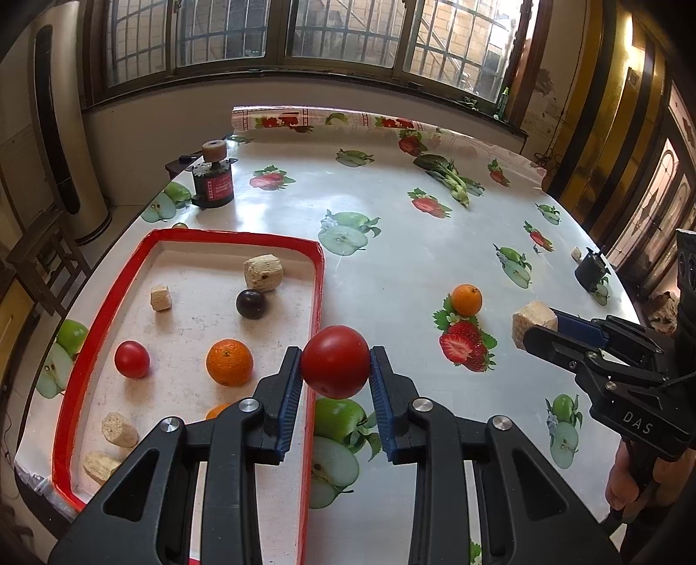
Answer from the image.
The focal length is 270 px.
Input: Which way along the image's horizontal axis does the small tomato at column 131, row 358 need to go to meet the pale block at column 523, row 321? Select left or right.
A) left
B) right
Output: B) right
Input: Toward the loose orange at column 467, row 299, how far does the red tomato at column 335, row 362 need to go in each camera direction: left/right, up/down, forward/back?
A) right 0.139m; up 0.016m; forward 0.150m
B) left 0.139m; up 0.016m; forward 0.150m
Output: A) right 0.139m; up 0.016m; forward 0.150m
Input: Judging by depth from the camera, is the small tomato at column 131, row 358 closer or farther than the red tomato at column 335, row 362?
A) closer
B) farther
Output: B) farther
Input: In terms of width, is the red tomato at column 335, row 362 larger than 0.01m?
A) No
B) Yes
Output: B) Yes
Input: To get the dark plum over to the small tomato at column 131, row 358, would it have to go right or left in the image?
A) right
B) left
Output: B) left
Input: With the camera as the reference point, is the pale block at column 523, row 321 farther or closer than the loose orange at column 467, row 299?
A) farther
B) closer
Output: B) closer
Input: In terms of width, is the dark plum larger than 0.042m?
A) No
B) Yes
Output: A) No
